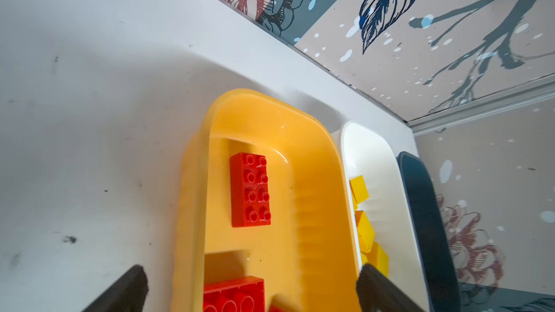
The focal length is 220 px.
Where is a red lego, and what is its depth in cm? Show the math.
Pixel: (250, 213)
Edges: (230, 190), (267, 188)
Span in the image = sqrt((267 - 230)^2 + (190 - 188)^2) = 37 px
Real span: about 3.5 cm
Distance from the camera = focal length * real span / span in the image = 220 * 3.5 / 37 = 20.8 cm
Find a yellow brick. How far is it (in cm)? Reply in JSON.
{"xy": [365, 230], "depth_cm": 28.5}
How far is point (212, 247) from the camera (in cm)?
18.5
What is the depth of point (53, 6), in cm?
15.9
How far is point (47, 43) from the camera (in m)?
0.151
